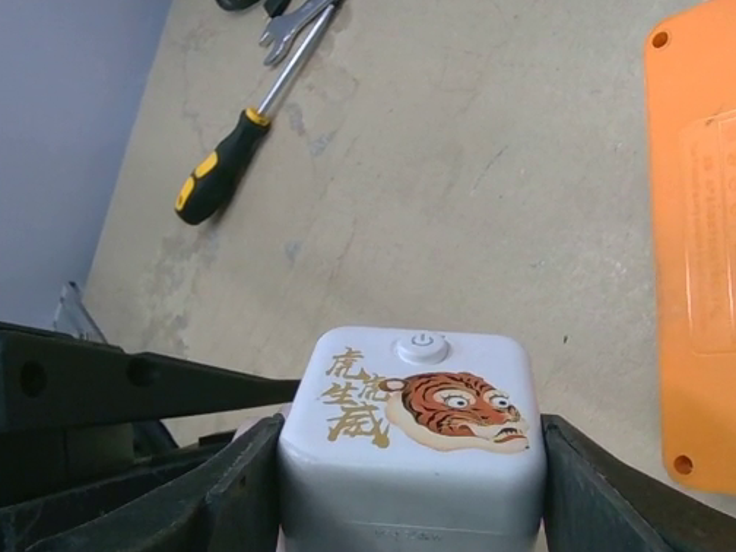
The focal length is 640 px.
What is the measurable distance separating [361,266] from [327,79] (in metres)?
0.135

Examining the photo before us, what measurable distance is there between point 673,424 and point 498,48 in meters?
0.203

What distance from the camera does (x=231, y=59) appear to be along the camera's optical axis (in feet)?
1.723

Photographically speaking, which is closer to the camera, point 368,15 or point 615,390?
point 615,390

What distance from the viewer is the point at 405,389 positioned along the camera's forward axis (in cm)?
12.8

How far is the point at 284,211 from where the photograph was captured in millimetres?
430

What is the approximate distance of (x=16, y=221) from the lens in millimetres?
662

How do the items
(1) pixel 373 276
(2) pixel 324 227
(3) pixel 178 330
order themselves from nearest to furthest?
(1) pixel 373 276, (2) pixel 324 227, (3) pixel 178 330

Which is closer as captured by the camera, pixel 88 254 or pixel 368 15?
pixel 368 15

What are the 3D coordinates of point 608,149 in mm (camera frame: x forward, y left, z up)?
(258, -100, 52)

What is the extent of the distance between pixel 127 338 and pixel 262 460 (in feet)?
1.691

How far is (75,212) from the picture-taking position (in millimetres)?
686

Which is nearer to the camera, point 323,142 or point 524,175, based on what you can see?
point 524,175

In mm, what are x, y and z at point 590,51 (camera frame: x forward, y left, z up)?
(272, -97, 98)

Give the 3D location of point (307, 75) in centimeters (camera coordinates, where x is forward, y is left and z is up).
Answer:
(43.7, 4.0, 13.5)

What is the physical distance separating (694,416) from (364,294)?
0.664 ft

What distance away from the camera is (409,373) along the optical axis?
0.434 ft

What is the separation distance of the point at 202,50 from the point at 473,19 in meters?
0.317

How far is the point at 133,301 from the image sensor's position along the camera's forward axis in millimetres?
592

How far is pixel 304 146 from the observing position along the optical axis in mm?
425

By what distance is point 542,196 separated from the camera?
279mm

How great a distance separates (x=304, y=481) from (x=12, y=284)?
0.669m

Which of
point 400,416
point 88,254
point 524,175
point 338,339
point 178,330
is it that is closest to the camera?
point 400,416
